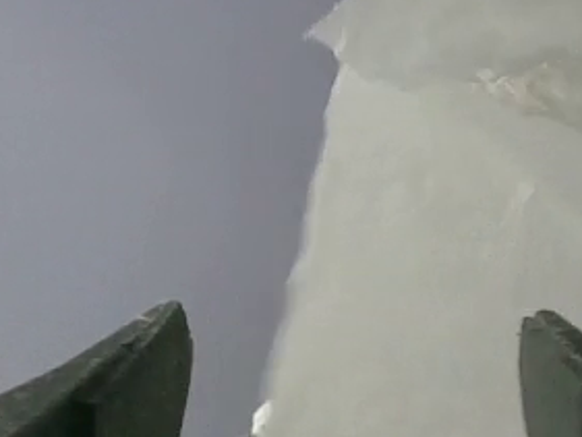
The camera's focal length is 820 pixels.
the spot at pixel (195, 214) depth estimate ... 89.8 centimetres
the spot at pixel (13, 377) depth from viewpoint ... 91.0 centimetres
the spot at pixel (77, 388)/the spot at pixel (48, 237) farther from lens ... The spot at pixel (48, 237)
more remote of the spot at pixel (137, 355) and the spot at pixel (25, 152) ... The spot at pixel (25, 152)
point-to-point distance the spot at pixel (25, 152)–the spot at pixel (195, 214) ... 18.4 centimetres
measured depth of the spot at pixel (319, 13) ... 87.4 centimetres
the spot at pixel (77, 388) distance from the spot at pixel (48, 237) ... 81.9 centimetres
